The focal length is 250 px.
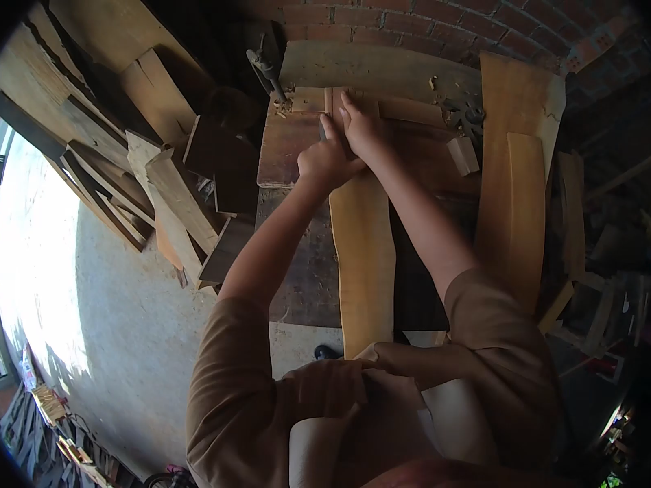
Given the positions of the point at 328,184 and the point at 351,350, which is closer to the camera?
the point at 328,184

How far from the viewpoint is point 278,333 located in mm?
1261

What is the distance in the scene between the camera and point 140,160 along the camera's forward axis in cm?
68.2

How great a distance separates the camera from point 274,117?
1.552 ft

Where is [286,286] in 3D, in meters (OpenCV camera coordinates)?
(-0.078, 0.085, 0.489)

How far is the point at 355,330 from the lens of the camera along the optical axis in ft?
1.551

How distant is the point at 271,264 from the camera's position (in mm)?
317

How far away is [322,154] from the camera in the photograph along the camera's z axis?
1.220 ft

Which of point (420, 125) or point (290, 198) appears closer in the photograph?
point (290, 198)

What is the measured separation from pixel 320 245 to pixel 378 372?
11.72 inches

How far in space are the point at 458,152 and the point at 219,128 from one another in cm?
74.4

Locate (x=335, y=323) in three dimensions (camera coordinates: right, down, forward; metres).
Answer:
(0.021, 0.160, 0.488)

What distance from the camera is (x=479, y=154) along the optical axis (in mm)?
429

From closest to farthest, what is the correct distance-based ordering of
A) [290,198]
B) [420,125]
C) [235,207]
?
[290,198], [420,125], [235,207]

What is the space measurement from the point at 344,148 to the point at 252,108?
0.641 m

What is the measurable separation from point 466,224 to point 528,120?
11.80 inches

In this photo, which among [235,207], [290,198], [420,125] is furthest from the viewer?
[235,207]

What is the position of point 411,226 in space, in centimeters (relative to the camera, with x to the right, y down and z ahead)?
(12.5, -2.6, 35.0)

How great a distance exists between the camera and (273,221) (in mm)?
334

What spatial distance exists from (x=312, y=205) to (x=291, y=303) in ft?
0.734

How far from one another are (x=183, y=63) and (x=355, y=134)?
2.115ft

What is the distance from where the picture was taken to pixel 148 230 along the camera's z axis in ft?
4.028

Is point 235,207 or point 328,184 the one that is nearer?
point 328,184
